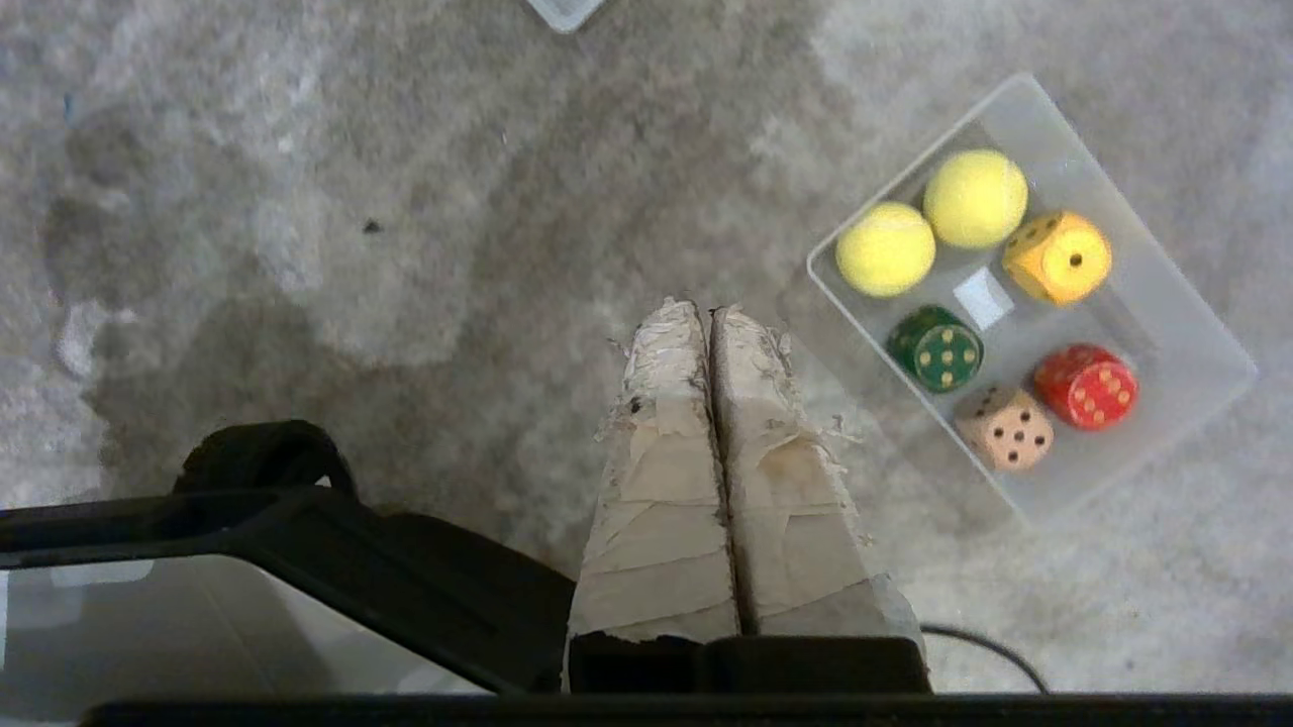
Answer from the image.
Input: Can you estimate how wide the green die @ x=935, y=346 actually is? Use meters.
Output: 0.062 meters
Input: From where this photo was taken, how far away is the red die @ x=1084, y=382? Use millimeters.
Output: 455 millimeters
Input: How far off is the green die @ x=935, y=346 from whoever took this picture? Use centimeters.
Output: 45.0 centimeters
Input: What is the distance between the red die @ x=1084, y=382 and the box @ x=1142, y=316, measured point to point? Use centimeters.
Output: 6.9 centimeters
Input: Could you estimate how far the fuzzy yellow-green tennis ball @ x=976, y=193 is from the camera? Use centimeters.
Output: 42.1 centimeters
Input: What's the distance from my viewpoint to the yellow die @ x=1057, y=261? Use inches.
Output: 17.1 inches
